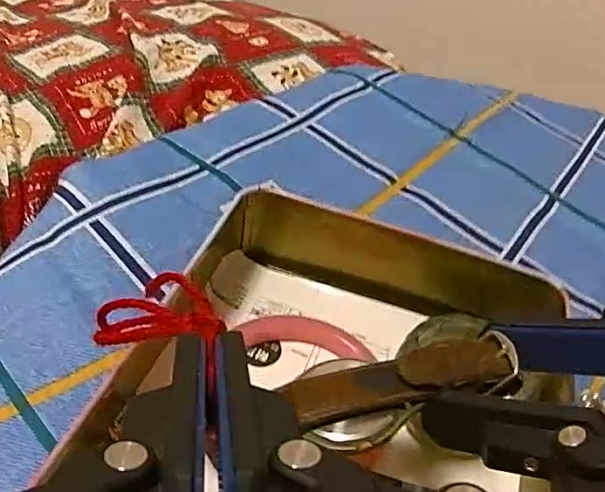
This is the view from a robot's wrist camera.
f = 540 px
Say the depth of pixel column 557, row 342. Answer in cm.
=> Looks like 15.4 cm.
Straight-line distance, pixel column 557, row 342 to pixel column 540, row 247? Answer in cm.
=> Estimated: 14.9 cm.
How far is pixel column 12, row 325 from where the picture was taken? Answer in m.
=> Depth: 0.203 m.
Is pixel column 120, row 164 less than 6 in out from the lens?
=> No.
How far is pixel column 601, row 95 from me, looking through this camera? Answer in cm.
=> I'd say 112.6 cm.
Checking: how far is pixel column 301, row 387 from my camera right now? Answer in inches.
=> Depth: 5.7 in.
